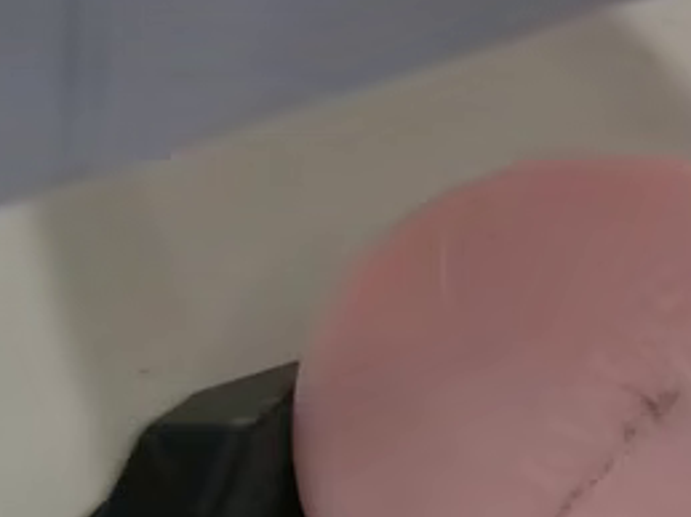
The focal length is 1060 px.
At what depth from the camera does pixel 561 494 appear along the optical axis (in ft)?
0.262

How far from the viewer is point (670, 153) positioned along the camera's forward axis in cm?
11.4

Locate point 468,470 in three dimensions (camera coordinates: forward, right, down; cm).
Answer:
(8.2, 1.0, 1.7)

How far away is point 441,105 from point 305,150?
1.7 cm

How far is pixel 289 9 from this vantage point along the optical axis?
0.476ft

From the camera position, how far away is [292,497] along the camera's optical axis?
93mm

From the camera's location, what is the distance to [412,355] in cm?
9.0

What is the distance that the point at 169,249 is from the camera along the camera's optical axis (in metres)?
0.118

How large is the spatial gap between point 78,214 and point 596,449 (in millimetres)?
70

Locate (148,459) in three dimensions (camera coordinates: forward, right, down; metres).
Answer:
(0.085, -0.015, 0.016)

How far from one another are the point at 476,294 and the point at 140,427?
0.033m

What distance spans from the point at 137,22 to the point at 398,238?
0.212 feet

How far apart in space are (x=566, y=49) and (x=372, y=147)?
0.031 m

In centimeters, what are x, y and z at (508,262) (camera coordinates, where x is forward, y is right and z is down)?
(9.4, 1.5, 0.0)

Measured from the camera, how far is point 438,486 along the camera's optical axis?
82 millimetres

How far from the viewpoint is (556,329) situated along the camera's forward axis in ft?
0.291

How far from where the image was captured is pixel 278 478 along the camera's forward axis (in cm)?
9.0
